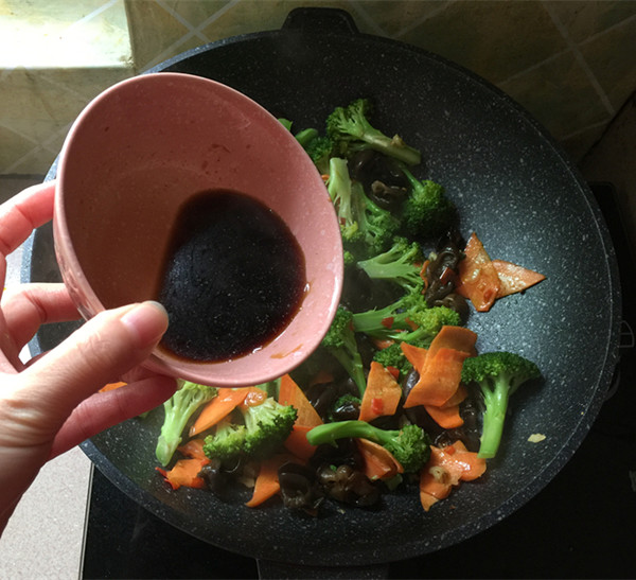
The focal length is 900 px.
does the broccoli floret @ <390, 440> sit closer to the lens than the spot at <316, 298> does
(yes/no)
No.
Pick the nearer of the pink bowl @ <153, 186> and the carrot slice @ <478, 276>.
The pink bowl.
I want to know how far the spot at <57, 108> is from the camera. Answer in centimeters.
About 52.1 centimeters.
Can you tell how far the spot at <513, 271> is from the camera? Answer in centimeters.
About 48.5 centimeters.
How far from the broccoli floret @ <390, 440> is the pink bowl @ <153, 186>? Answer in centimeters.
About 16.7 centimeters.
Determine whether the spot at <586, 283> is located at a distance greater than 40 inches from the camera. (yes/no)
No.
